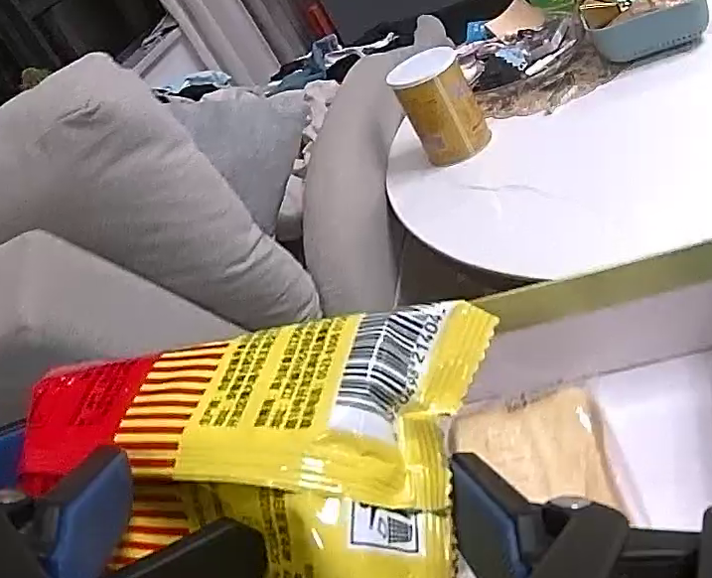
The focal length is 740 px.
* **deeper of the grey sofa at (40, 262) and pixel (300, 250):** pixel (300, 250)
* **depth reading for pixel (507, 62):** 90.1 centimetres
